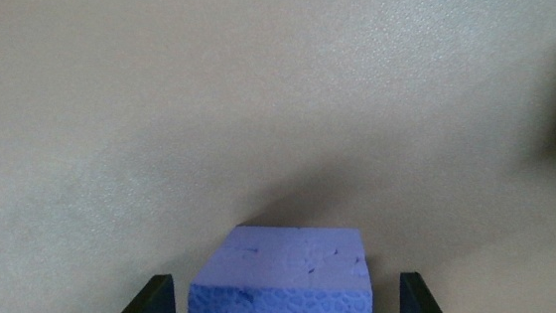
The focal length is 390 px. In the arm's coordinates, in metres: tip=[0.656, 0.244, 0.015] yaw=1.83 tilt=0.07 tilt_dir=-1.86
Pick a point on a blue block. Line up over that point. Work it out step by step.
Blue block: pixel (281, 299)
Where the gripper would land: (287, 279)
Gap right in the picture ≈ 0.003 m
Gap up in the picture ≈ 0.013 m (measured in the arm's xy plane; from this camera angle, the point appears below the landing spot)
Picture right, in the arm's axes = (cos(yaw), sin(yaw)) = (cos(1.83), sin(1.83)) = (-0.256, 0.967)
Picture up, in the arm's axes = (-sin(yaw), cos(yaw)) = (-0.967, -0.256)
Move = gap right × picture right + gap up × picture up = 0.003 × (-0.256, 0.967) + 0.013 × (-0.967, -0.256) = (-0.013, 0.000) m
Target = tip + move = (0.656, 0.244) + (-0.013, 0.000) = (0.643, 0.244) m
Length of the move = √((-0.013)² + 0.000²) = 0.013 m
Lined up before the move (within 0.02 m)? 0.013 < 0.02, so yes
